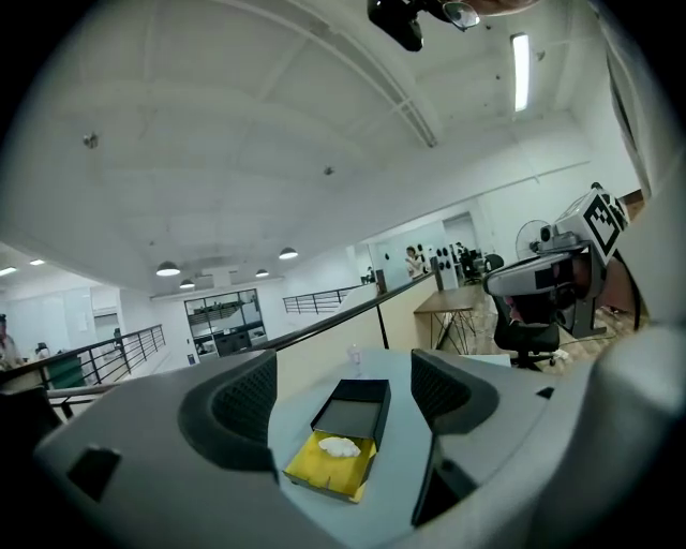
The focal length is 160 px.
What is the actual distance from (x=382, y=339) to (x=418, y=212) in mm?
2795

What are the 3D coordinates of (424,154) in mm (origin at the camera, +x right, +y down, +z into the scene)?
(1605, -2387, 2677)

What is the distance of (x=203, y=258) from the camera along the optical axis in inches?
196.54

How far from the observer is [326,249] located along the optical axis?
16.127ft

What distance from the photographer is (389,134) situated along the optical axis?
7.903 feet

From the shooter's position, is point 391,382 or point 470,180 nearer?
point 391,382

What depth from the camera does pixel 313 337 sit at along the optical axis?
2.635 feet

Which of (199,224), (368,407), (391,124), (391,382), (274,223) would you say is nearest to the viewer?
(368,407)

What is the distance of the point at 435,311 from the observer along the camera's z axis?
149.9cm

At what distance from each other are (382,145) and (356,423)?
383.6 centimetres

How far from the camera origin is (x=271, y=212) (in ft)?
13.897

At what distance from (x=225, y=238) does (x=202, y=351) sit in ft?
16.858

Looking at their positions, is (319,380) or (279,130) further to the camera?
(279,130)

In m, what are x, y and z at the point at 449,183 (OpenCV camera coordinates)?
(1.947, -1.663, 2.519)

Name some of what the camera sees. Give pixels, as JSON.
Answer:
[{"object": "box", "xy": [322, 466]}]

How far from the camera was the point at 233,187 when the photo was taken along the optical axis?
2803mm

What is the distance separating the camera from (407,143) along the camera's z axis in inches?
105.24

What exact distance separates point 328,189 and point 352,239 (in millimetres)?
1480
